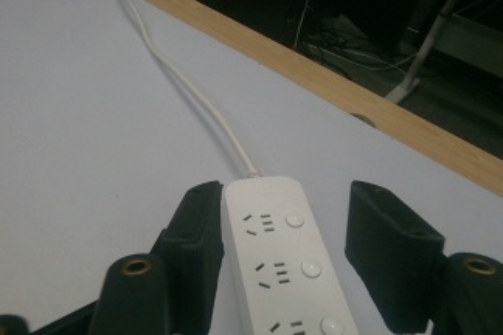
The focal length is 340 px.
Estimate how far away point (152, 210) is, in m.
0.29
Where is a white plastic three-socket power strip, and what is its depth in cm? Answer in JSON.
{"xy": [292, 272], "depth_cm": 23.4}
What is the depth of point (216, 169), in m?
0.33
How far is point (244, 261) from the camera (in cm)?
23.6
